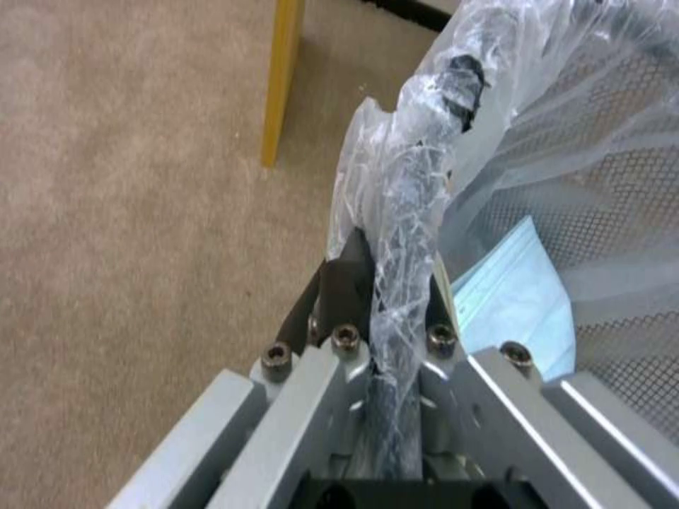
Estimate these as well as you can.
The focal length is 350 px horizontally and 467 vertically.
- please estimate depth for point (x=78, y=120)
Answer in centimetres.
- Around 56.1 cm.
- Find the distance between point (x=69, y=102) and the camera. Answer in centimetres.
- Around 57.5 cm.
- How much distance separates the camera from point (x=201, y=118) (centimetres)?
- It's roughly 63.6 cm from the lens.
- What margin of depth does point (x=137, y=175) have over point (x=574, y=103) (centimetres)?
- About 37.3 cm further away.
